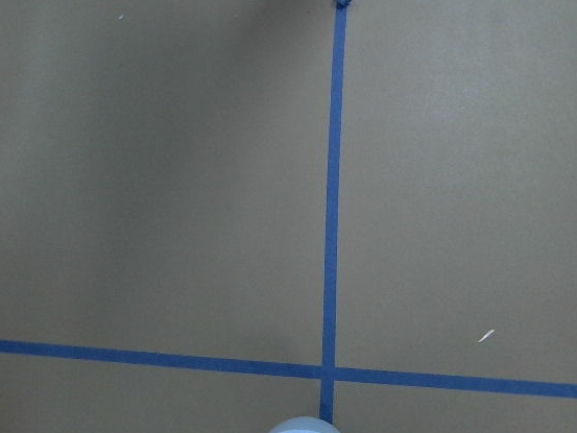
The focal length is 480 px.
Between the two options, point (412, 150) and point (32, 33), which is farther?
point (32, 33)

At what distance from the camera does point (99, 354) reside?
0.390 m

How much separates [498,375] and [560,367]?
0.047 meters

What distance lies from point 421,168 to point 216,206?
0.174 meters

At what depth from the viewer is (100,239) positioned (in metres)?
0.411

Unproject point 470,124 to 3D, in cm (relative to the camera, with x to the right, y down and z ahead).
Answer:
(15.2, -7.7, 40.9)

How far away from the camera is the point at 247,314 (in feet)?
1.273

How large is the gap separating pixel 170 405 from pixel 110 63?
30.9 cm

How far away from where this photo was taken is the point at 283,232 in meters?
0.401

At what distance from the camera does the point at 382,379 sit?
1.213ft

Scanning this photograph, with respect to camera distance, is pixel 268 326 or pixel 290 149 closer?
pixel 268 326

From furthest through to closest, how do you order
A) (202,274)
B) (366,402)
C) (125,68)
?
(125,68), (202,274), (366,402)

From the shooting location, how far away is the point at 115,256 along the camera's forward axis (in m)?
0.407

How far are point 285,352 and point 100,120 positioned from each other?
263 millimetres

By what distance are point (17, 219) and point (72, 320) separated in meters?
0.105

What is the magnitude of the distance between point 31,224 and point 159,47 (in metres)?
0.197

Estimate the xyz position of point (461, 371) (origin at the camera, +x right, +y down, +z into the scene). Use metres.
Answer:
(0.132, 0.119, 0.367)

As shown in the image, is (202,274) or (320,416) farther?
(202,274)

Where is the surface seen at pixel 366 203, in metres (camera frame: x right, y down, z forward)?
(0.065, -0.010, 0.401)

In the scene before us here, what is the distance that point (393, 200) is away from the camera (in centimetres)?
40.0

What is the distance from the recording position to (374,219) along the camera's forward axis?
397mm

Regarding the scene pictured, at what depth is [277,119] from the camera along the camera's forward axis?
42.3cm

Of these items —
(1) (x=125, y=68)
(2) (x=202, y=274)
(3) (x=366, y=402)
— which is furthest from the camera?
(1) (x=125, y=68)
